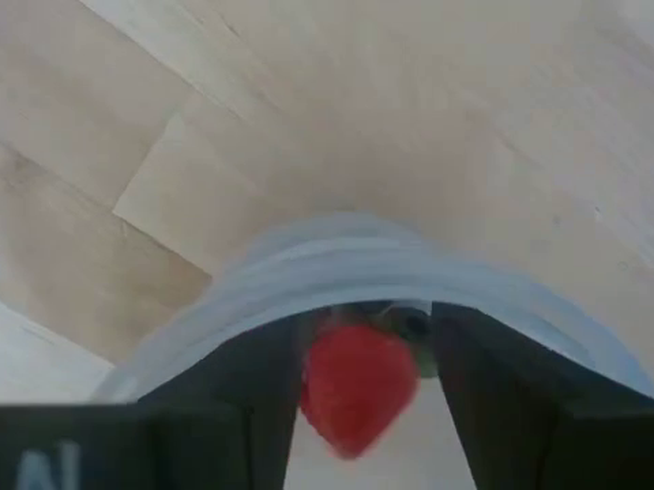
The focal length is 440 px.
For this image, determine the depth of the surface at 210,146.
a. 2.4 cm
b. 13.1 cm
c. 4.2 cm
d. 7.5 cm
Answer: b
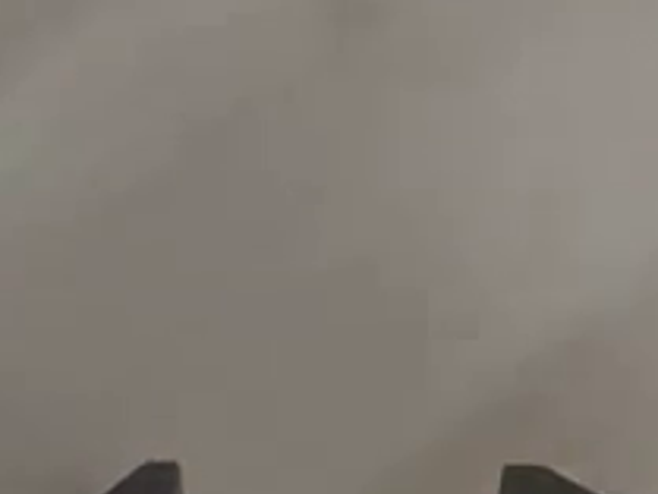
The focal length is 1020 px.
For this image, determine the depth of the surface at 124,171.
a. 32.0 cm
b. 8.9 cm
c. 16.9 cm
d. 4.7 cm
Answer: c
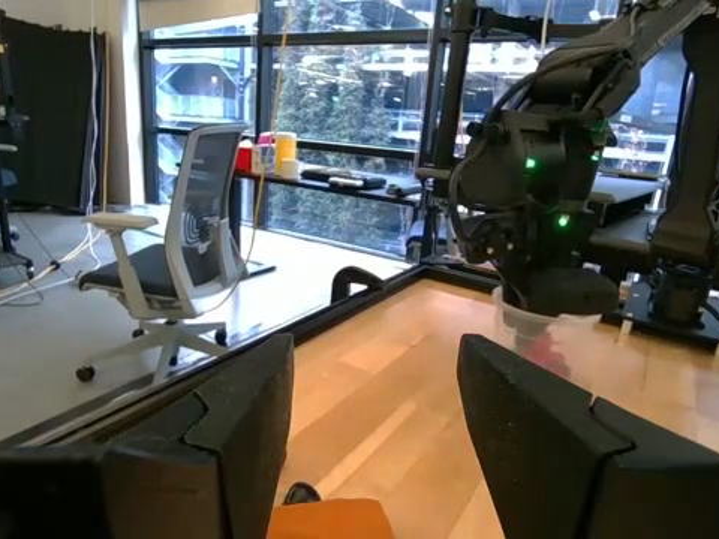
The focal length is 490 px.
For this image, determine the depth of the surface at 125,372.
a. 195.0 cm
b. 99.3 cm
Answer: a
